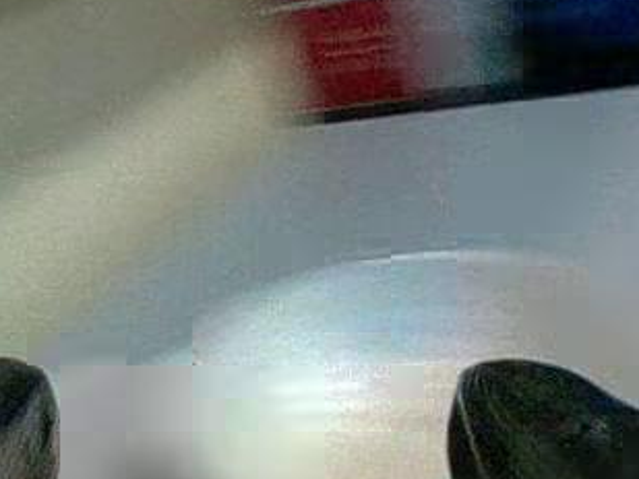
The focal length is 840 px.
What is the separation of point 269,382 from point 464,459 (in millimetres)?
244

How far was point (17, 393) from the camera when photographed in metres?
0.083

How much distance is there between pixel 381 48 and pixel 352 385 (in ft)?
1.801

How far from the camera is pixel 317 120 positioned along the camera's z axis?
2.882 ft

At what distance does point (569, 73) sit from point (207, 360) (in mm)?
605

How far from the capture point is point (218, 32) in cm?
81.6

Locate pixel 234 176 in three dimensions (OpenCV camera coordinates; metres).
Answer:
(-0.083, -0.060, 0.816)

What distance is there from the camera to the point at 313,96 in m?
0.873

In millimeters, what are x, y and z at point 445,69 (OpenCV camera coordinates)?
(116, -158, 831)

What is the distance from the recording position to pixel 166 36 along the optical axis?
770mm

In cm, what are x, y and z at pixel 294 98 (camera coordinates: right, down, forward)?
(-2.7, -14.4, 87.9)

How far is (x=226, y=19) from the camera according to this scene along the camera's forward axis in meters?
0.824

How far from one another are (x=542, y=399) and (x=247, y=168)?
752mm

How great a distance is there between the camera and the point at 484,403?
0.094 m

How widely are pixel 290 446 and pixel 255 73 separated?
1.904ft

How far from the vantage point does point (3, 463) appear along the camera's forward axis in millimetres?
71

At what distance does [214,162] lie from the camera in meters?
0.797
